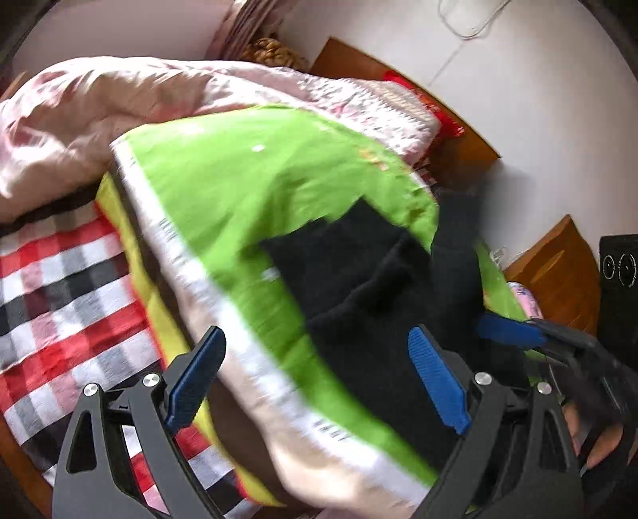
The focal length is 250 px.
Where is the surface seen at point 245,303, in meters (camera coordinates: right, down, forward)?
(-0.047, 0.026, 0.156)

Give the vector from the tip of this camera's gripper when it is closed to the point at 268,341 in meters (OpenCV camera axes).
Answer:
(-0.032, 0.015, 0.020)

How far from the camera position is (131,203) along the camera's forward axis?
0.627 ft

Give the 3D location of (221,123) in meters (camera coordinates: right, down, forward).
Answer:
(-0.127, -0.183, 0.268)

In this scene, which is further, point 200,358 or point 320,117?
point 320,117

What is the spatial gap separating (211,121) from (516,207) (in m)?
1.70

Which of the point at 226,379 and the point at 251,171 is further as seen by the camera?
the point at 251,171

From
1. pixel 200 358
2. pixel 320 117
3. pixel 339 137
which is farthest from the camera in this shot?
pixel 320 117

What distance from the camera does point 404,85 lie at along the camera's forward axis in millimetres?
1140

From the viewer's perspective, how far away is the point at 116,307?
0.23 meters

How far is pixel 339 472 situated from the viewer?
4.33 inches

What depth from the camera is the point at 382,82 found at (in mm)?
1081

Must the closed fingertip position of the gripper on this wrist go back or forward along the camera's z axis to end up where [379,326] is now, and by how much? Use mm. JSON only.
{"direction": "forward", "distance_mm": 39}

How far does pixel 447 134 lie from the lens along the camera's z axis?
116.9cm

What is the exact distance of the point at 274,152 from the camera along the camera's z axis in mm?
242

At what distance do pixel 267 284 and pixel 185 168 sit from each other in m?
0.14

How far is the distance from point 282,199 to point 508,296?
52.2 centimetres

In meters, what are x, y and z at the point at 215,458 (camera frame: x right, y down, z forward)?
(-0.098, 0.186, 0.163)

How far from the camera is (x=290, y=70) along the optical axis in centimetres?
93.4

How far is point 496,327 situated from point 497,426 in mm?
130

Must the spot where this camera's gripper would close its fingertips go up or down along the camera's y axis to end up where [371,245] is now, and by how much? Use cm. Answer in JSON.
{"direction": "up", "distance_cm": 5.0}

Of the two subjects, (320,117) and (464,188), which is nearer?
(320,117)

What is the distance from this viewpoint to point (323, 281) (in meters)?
0.18

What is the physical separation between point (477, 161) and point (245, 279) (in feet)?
5.24

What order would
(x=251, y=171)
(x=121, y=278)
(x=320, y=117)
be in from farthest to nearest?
(x=320, y=117) > (x=121, y=278) > (x=251, y=171)

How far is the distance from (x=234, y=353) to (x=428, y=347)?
0.12m

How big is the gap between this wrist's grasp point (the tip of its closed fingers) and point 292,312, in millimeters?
40
